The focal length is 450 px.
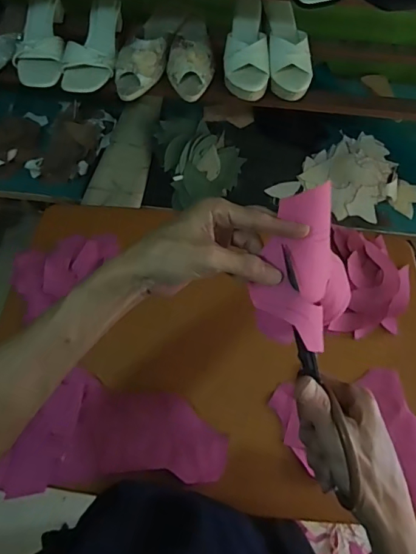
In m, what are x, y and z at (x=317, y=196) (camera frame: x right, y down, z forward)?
(0.100, -0.075, 0.404)

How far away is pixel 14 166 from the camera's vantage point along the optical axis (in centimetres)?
102.5

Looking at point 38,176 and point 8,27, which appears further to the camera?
point 38,176

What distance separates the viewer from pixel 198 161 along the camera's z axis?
974mm

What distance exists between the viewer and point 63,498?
2.383ft

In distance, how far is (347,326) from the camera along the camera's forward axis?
0.807 meters

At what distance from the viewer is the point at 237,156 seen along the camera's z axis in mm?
1007

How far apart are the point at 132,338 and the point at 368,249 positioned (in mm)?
454

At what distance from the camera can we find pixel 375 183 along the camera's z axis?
96.3cm

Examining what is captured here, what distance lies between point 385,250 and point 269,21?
483 mm

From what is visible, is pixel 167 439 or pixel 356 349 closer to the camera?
pixel 167 439

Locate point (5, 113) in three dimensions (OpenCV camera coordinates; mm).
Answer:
(-471, -383, 1005)

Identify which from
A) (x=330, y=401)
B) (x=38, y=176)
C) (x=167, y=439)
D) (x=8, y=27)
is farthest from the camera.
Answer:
(x=38, y=176)

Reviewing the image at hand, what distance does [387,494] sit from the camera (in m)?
0.371

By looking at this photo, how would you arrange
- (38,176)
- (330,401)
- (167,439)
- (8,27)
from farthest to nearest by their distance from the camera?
(38,176) > (8,27) > (167,439) > (330,401)

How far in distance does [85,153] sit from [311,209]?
0.728m

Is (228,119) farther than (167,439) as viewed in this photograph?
Yes

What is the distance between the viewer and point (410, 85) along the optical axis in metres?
1.104

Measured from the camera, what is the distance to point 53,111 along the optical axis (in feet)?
3.437

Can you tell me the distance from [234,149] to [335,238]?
0.319 meters

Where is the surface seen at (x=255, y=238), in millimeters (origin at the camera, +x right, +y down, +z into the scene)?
(45, -39, 425)

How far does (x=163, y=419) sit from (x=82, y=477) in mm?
136

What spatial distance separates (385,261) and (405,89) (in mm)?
573
